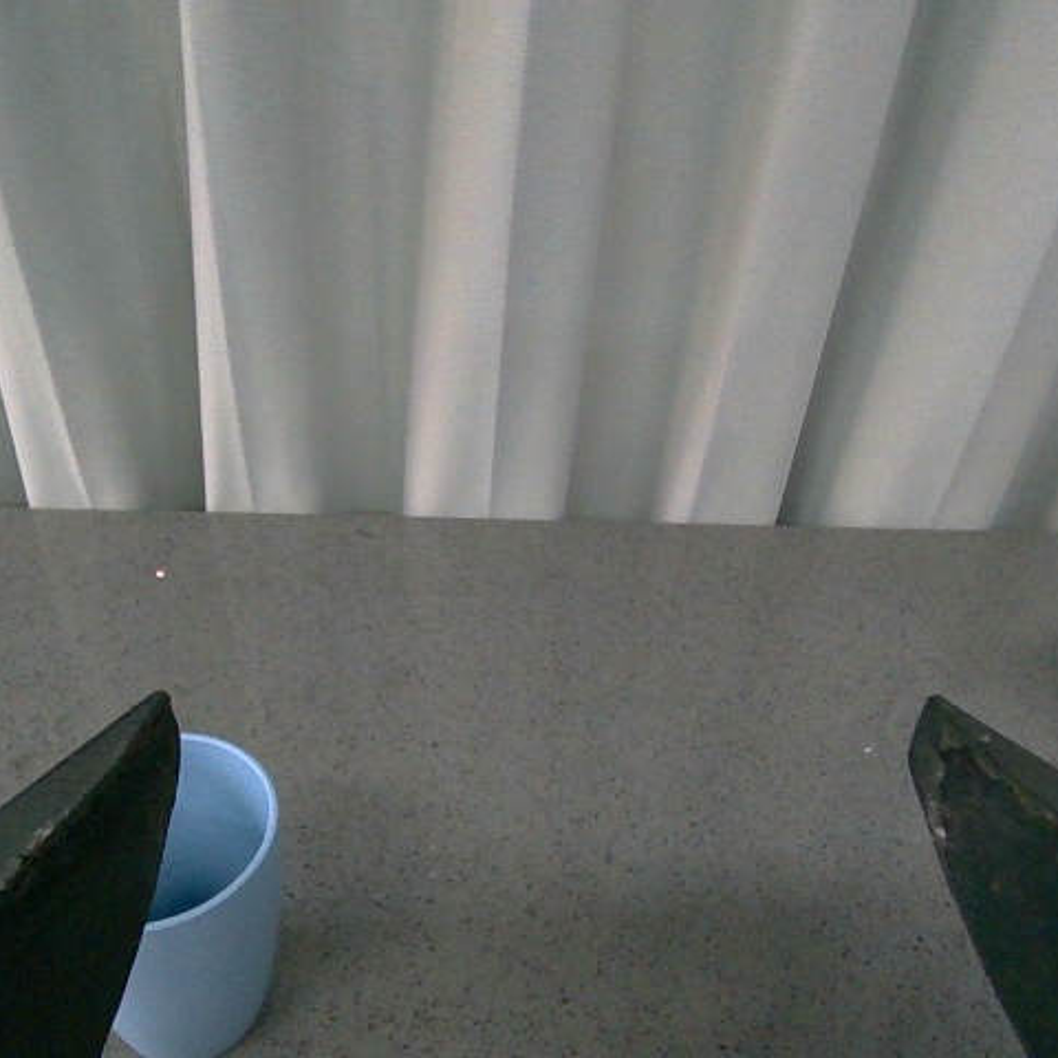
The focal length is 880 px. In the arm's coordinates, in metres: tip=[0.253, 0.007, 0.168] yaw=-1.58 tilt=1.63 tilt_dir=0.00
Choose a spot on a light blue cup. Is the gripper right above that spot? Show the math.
Light blue cup: at (199, 979)
Where the gripper would land: below the picture
Error right in the picture ≈ -0.086 m
Error up in the picture ≈ 0.107 m
Picture right, in the arm's axes = (cos(yaw), sin(yaw)) = (cos(-1.58), sin(-1.58)) = (-0.009, -1.000)
Picture up, in the arm's axes = (-sin(yaw), cos(yaw)) = (1.000, -0.009)
Move = error right · picture right + error up · picture up = -0.086 · (-0.009, -1.000) + 0.107 · (1.000, -0.009) = (0.108, 0.085) m
Target = tip + move = (0.253, 0.007) + (0.108, 0.085) = (0.361, 0.092) m
Length of the move = √(0.108² + 0.085²) = 0.137 m
Lined up (within 0.02 m)? 0.137 ≥ 0.02, so no
